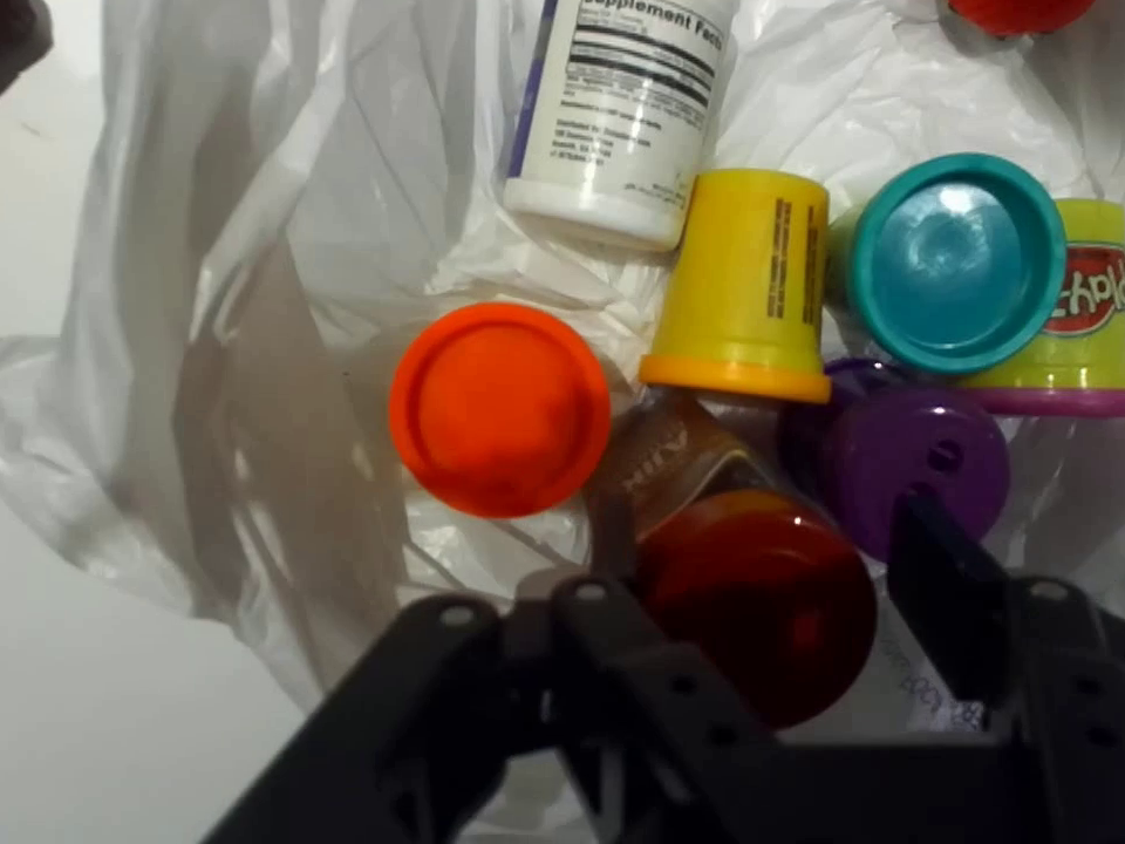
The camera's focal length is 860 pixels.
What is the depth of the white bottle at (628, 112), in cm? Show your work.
Actual span ~ 4.4 cm
Edge pixels: (527, 90), (709, 130)
Span in pixels = sqrt((709 - 527)**2 + (130 - 90)**2) = 186 px
Distance = focal length * actual span / span in pixels = 860 * 4.4 / 186 = 20.3 cm
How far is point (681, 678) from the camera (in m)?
0.097
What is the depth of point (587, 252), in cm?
22.0
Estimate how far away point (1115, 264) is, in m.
0.220
